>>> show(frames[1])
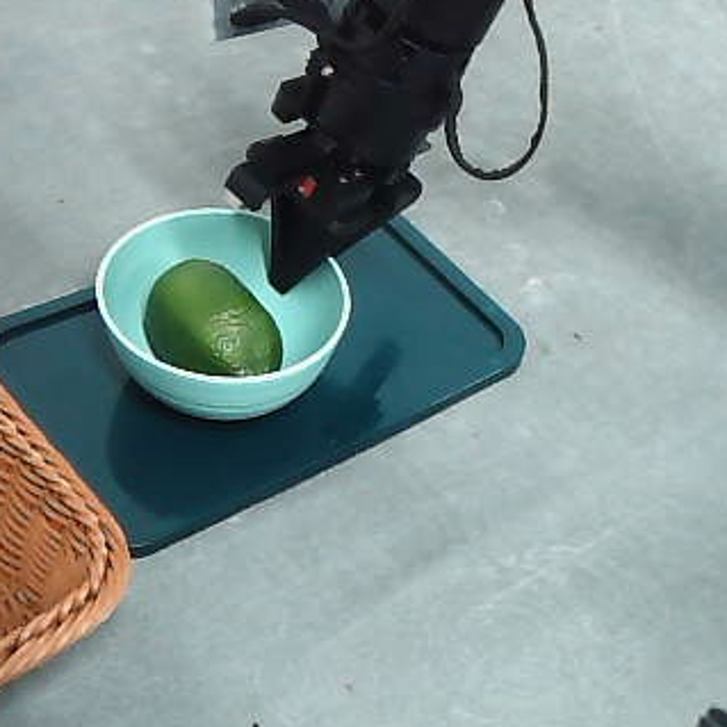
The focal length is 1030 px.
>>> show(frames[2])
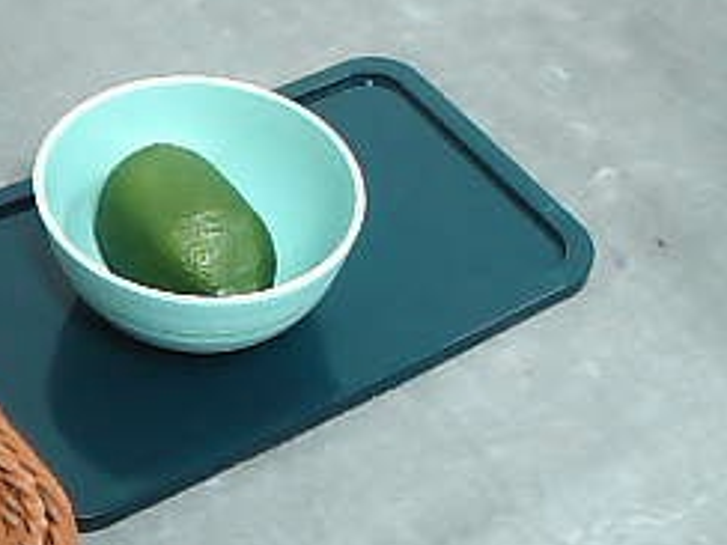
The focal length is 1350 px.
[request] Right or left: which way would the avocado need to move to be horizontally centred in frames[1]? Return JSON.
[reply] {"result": "right"}
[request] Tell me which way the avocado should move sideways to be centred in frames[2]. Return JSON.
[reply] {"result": "right"}
